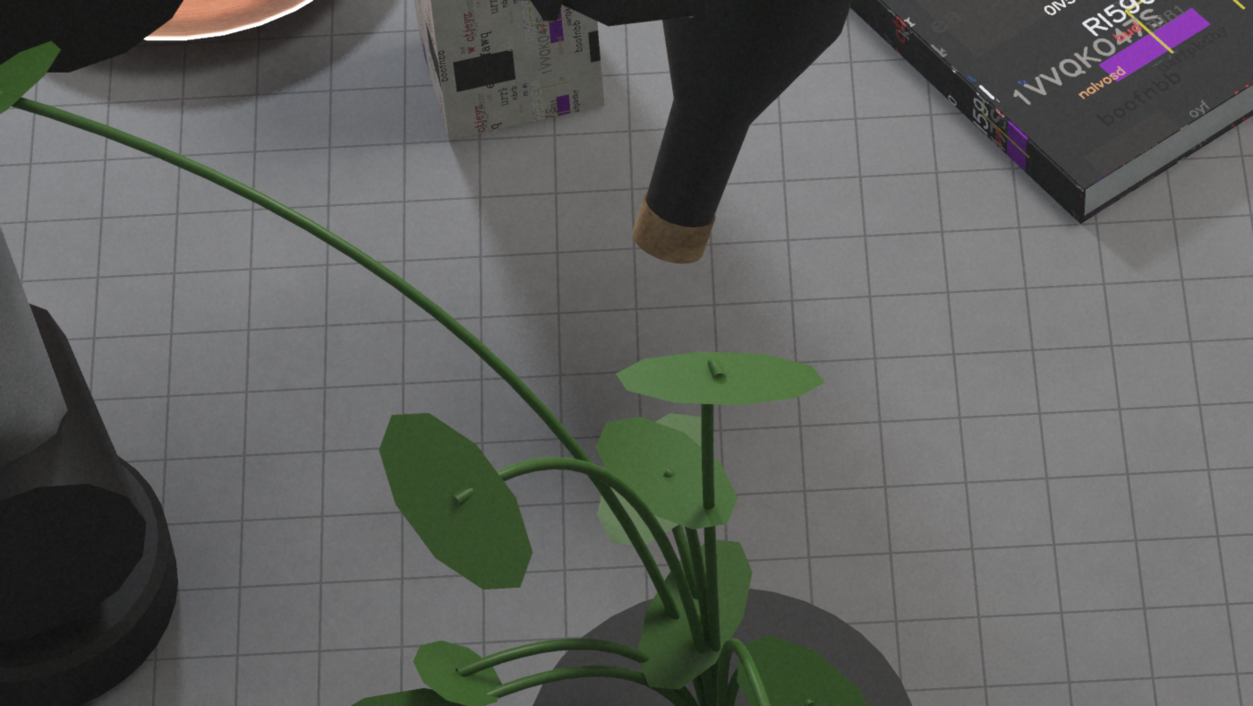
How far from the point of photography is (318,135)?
188.1cm

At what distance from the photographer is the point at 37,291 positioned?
6.018ft

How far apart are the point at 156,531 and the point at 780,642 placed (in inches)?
15.84

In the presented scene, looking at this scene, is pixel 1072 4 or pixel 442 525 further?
pixel 1072 4

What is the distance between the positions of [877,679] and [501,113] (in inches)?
16.93

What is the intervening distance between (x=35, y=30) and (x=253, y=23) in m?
0.45

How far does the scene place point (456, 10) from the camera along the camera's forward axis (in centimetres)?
180.9

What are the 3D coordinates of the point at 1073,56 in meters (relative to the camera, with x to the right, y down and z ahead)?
(0.199, -0.131, 1.855)

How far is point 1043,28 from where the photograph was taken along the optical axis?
1.87 m

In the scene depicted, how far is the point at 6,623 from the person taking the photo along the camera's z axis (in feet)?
5.43

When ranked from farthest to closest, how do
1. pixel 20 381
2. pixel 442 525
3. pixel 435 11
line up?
1. pixel 435 11
2. pixel 20 381
3. pixel 442 525

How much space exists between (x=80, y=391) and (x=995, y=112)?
43.9cm

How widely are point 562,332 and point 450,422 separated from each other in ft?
0.22

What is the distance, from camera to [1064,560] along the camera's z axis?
1.72m

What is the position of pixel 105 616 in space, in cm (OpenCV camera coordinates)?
(-21.0, 10.6, 168.5)

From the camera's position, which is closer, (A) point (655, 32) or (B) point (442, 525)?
(B) point (442, 525)

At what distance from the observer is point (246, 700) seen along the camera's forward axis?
169.9 cm

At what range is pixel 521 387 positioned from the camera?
138.2 centimetres

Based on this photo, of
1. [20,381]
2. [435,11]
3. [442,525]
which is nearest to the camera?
[442,525]

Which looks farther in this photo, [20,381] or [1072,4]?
[1072,4]

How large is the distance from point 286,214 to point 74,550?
12.81 inches

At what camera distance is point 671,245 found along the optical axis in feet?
5.46

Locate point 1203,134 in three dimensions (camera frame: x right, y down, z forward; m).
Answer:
(0.255, -0.096, 1.847)
